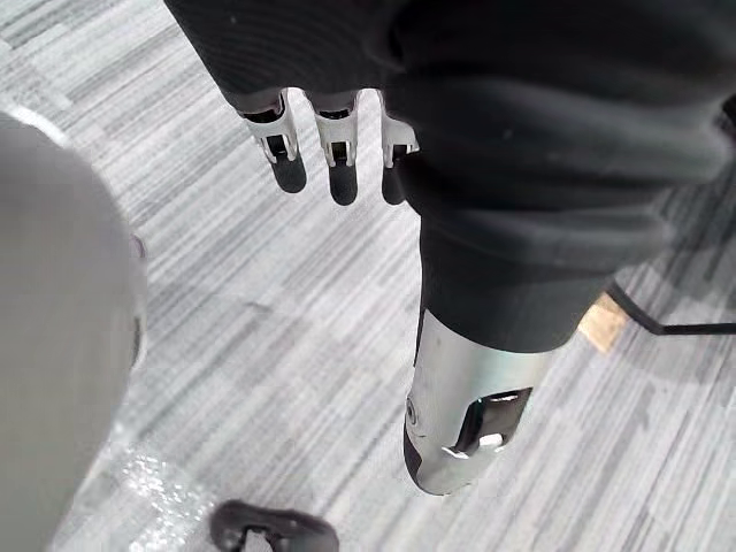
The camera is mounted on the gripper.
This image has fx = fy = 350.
which nearer the point at (493, 391) vs the point at (388, 215): the point at (493, 391)
the point at (689, 362) observed depth: 792 millimeters
3D dist the point at (154, 459) to the point at (329, 455): 233 millimeters
the point at (329, 455) depth (from camera): 525 millimeters
depth reading for the point at (324, 384): 538 millimeters
the point at (107, 496) distance from viewpoint: 439 millimeters
the point at (154, 459) distance to camera: 460 millimeters
